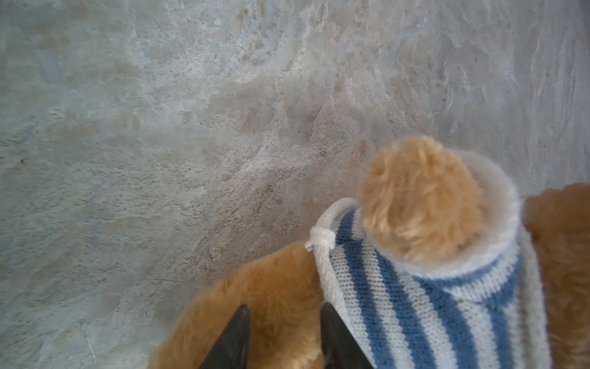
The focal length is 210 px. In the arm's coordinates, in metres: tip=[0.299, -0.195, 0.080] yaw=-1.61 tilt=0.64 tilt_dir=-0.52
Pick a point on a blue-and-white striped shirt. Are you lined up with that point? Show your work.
Blue-and-white striped shirt: pixel (415, 303)
Where the gripper would land, going straight down: (280, 311)
Error right in the image ~ 0.063 m
Error up in the image ~ 0.002 m
Image right, in the arm's axes = (cos(yaw), sin(yaw)) = (cos(-1.61), sin(-1.61)) = (-0.039, -0.999)
Image up, in the arm's axes = (-sin(yaw), cos(yaw)) = (0.999, -0.039)
Move = error right * image right + error up * image up = 0.063 * (-0.039, -0.999) + 0.002 * (0.999, -0.039) = (0.000, -0.063) m
Target = tip + move = (0.299, -0.195) + (0.000, -0.063) = (0.299, -0.258) m
Length of the move = sqrt(0.000**2 + (-0.063)**2) = 0.063 m
Lined up (within 0.02 m)? 0.063 >= 0.02, so no
